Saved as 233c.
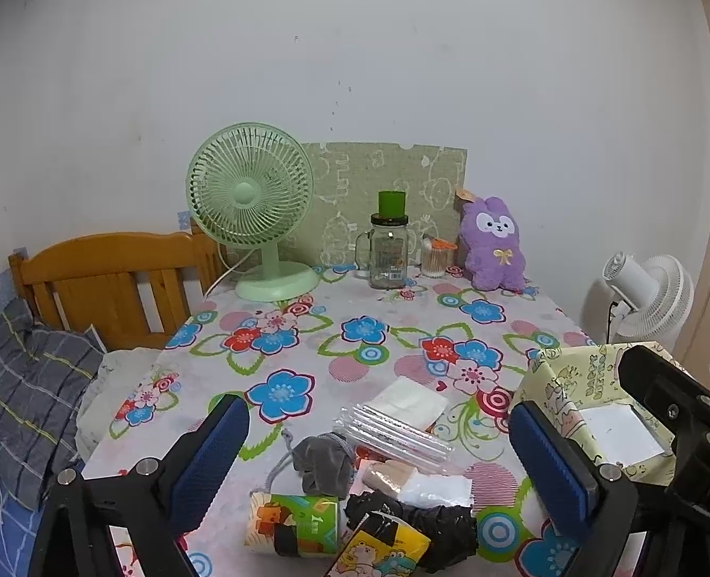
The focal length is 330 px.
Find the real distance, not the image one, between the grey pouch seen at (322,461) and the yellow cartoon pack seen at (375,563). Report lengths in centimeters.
9.6 cm

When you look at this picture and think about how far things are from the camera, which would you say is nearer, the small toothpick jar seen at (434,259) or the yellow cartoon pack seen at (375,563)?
the yellow cartoon pack

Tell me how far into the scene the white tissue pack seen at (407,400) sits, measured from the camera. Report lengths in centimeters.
32.5 cm

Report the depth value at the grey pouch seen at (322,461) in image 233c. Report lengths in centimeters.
23.8 cm

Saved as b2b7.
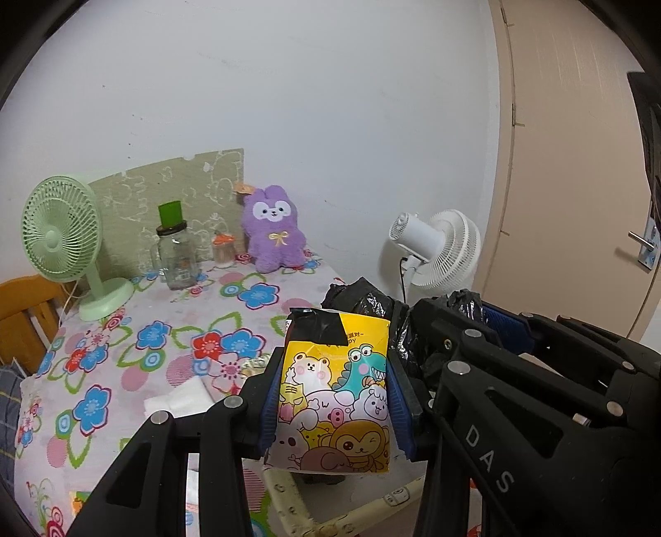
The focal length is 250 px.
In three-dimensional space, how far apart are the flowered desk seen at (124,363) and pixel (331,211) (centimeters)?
64.5 cm

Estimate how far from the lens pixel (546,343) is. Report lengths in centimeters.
8.7 cm

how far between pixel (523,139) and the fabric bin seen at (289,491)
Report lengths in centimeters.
125.0 cm

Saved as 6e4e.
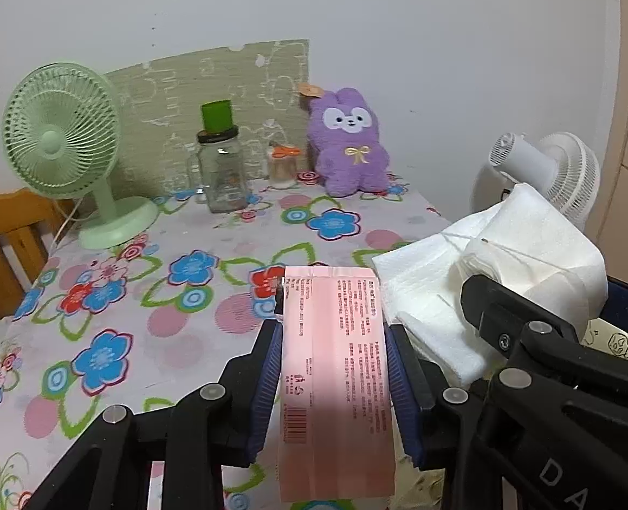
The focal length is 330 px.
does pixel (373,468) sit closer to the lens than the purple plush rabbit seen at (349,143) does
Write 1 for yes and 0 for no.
1

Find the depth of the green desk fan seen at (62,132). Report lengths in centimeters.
34.2 cm

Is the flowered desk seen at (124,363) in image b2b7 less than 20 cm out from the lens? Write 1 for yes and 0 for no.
0

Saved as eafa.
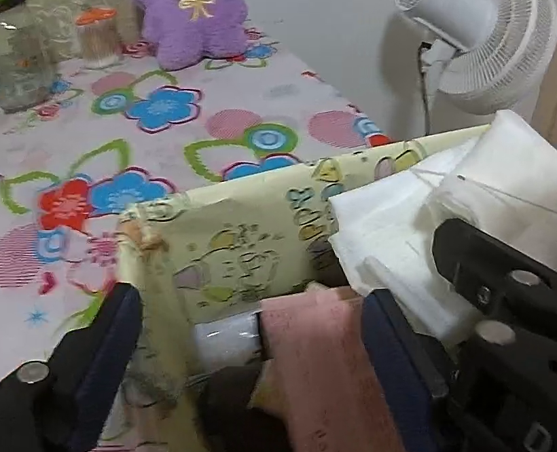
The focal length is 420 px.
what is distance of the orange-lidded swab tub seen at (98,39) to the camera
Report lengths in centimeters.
46.5 cm

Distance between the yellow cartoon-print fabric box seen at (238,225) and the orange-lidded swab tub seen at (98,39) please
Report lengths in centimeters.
43.3 cm

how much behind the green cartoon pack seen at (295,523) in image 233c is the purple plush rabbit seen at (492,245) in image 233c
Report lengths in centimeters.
42.7 cm

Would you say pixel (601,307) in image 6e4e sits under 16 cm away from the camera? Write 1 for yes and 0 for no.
1

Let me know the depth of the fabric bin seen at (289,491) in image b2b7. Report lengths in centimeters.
11.9 cm

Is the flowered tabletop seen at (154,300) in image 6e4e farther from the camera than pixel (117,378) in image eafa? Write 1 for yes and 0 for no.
1

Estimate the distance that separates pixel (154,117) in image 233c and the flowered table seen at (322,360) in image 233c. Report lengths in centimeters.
70.5 cm

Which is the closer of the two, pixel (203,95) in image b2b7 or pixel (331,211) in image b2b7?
pixel (203,95) in image b2b7

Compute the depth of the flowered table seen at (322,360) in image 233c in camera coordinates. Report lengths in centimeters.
43.6 cm

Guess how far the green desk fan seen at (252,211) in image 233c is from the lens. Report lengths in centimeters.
49.4 cm

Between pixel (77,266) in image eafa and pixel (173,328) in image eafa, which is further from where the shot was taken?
pixel (77,266) in image eafa

